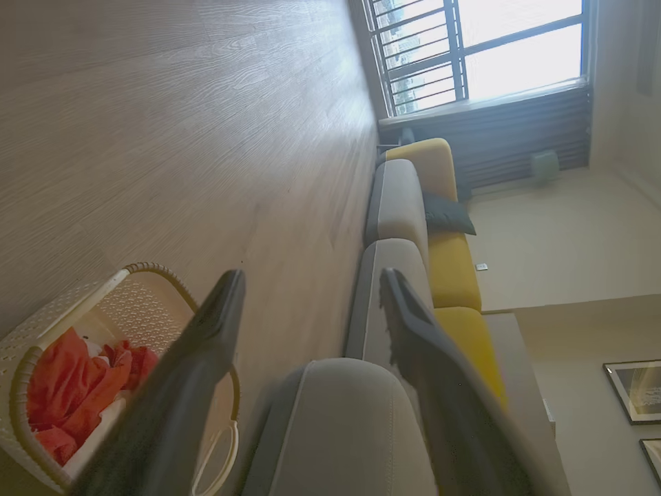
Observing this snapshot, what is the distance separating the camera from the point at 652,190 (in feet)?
9.315

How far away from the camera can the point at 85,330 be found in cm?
45.9

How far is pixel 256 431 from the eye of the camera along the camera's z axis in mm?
806

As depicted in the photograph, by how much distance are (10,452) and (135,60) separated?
2.127 ft

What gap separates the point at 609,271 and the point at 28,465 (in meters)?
3.088

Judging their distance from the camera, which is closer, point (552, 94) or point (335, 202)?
point (335, 202)

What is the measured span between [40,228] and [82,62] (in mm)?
291

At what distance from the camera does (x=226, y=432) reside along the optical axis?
49.8 centimetres

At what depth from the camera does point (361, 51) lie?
10.952ft

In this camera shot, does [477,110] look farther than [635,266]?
Yes

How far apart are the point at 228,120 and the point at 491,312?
7.282 feet

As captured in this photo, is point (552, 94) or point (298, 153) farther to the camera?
point (552, 94)

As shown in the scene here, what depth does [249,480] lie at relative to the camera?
26.95 inches

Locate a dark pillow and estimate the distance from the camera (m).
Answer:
(447,215), 2.749 m

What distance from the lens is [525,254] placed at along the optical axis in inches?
109.29

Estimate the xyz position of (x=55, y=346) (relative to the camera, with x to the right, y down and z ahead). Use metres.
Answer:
(-0.291, 0.105, 0.343)

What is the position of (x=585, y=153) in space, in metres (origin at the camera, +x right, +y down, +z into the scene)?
(2.563, -0.946, 3.366)

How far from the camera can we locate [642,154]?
2932 millimetres

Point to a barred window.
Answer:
[489, 47]
